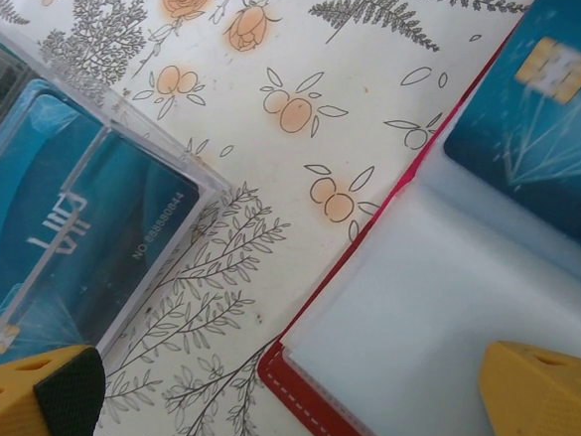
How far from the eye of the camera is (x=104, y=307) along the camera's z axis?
133 millimetres

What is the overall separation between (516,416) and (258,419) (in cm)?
7.3

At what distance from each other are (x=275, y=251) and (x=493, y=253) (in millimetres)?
64

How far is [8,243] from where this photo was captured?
0.379 feet

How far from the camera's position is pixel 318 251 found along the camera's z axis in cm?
12.5

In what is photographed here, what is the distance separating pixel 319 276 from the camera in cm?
12.3

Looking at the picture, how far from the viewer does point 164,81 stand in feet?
0.527

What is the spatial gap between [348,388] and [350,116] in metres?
0.083

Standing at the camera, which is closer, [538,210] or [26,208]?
[538,210]

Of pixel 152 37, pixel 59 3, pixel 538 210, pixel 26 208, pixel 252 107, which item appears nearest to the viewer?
pixel 538 210

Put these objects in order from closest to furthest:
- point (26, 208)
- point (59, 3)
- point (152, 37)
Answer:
point (26, 208) < point (152, 37) < point (59, 3)

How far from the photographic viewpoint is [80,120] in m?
0.112

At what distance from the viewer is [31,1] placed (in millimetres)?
204

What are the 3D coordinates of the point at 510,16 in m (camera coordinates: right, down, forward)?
(0.066, -0.061, 0.118)

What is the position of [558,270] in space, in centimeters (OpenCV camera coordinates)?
(6.5, 1.3, 9.6)

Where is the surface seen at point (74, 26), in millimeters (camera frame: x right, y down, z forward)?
(-106, -94, 188)

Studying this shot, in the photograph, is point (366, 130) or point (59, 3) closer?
point (366, 130)

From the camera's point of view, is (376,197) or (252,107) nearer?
(376,197)

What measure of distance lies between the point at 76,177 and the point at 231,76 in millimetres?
68

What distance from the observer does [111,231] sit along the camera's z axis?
4.89 inches

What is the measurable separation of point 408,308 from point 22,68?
134 millimetres

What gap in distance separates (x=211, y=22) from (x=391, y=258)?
0.121 metres

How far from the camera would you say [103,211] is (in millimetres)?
121
